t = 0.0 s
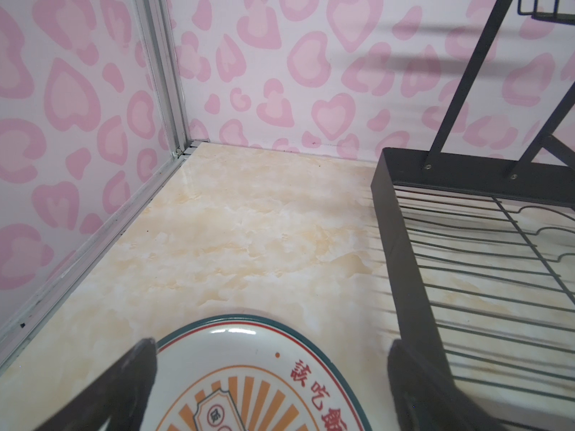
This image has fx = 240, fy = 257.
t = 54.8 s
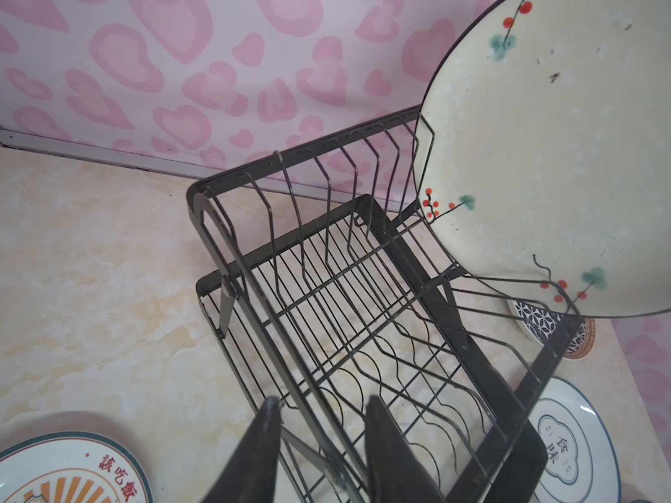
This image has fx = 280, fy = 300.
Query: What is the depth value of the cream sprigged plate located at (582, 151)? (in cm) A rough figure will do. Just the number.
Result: 18
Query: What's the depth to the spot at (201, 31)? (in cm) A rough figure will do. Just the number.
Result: 29
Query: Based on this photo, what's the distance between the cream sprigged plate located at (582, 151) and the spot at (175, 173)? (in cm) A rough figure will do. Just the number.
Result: 46
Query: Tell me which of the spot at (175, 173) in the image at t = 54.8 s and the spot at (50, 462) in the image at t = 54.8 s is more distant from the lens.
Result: spot at (175, 173) in the image at t = 54.8 s
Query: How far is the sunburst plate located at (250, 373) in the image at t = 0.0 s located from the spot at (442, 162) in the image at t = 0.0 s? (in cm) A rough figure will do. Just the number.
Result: 32
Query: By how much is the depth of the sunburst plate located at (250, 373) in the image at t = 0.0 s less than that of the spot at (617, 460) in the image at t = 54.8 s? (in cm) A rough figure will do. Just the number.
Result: 29
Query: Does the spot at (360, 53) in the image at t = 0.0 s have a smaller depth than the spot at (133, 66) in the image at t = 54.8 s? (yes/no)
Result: no
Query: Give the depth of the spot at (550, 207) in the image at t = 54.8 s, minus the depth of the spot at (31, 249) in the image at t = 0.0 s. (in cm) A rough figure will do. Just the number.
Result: -4
